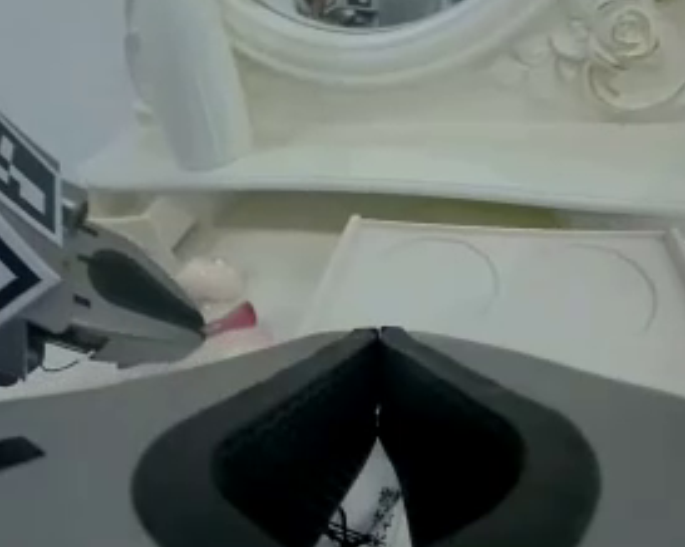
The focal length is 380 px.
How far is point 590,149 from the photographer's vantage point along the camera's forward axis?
297 mm

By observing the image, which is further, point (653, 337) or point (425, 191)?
point (425, 191)

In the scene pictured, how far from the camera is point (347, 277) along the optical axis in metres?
0.270

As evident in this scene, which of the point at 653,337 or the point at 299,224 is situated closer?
the point at 653,337

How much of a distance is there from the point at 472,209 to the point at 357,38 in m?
0.209

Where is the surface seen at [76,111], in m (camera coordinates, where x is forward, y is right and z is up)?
(0.581, -0.494, 0.257)

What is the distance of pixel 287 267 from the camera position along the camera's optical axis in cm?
39.9

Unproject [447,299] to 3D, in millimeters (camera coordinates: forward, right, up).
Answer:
(248, 67, -19)

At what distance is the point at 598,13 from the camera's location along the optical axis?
23.7 cm

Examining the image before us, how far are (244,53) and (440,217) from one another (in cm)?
27.3

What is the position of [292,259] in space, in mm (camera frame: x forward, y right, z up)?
(405, -52, 13)

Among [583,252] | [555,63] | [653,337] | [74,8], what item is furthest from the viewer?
[74,8]

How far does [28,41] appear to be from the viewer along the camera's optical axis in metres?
0.497

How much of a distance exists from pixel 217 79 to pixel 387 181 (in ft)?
0.646

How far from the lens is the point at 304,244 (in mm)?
416

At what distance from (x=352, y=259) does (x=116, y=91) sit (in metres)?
0.508

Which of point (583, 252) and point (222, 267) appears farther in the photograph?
point (222, 267)

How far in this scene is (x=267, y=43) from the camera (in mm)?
349

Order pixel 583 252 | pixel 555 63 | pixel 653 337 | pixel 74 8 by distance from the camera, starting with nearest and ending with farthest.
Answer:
pixel 653 337, pixel 583 252, pixel 555 63, pixel 74 8

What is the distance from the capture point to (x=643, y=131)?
0.297 meters

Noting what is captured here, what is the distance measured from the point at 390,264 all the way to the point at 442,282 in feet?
0.130

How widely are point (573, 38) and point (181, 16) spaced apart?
1.221 feet

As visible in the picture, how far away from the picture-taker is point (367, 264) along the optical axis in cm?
27.7
